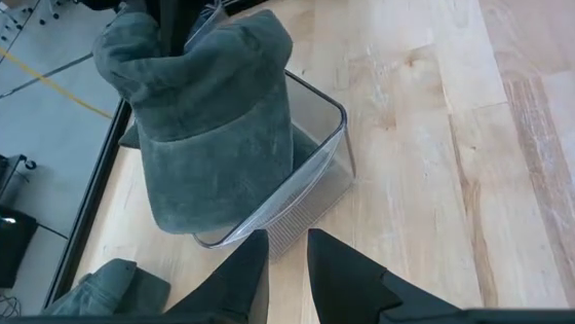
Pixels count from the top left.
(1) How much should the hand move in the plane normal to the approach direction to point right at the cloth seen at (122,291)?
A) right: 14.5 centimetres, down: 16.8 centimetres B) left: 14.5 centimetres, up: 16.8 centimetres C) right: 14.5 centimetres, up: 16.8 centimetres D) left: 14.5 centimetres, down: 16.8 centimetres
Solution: D
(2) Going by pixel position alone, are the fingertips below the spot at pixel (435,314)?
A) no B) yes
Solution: A
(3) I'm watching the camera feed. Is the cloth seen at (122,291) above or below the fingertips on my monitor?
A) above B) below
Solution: B
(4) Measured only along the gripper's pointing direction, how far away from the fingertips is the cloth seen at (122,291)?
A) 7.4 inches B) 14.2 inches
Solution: A
